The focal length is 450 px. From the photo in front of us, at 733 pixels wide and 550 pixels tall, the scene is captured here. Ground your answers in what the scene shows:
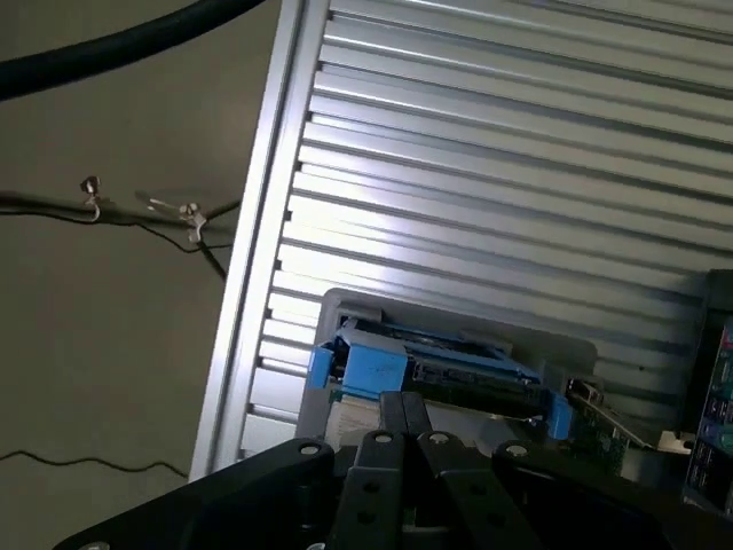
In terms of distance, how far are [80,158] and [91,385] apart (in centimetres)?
64.8

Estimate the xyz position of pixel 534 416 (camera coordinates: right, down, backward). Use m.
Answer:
(0.076, 0.061, -0.202)

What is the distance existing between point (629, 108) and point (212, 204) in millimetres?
1105

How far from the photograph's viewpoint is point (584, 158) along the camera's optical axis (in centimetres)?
34.9

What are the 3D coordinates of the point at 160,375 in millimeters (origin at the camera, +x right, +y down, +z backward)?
(-576, 267, -1257)

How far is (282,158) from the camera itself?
36.0 centimetres

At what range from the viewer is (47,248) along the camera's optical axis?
1.27 metres

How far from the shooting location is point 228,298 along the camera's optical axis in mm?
365

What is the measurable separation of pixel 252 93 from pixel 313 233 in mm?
1031

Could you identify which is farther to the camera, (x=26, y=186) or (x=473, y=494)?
(x=26, y=186)

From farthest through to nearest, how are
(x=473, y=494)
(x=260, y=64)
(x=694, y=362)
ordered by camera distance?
(x=260, y=64) → (x=694, y=362) → (x=473, y=494)

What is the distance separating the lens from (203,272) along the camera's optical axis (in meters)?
1.24

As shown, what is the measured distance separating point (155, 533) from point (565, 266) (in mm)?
343

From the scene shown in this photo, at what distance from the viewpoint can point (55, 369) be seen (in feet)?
4.19

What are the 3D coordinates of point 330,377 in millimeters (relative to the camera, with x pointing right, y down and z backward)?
(-16, 44, -205)

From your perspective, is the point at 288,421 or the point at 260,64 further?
the point at 260,64

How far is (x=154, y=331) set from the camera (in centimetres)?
125.6

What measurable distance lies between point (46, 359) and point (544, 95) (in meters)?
1.46

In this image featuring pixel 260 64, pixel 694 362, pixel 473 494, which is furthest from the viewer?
pixel 260 64

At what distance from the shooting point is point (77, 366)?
1273 mm

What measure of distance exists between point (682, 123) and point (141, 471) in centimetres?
144.2

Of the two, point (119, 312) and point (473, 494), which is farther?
point (119, 312)

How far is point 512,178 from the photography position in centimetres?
35.2
